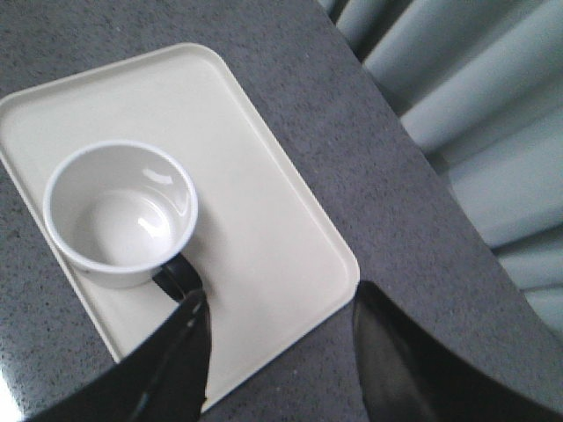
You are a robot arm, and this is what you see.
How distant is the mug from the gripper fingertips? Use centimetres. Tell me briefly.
The mug is 29.1 cm away.

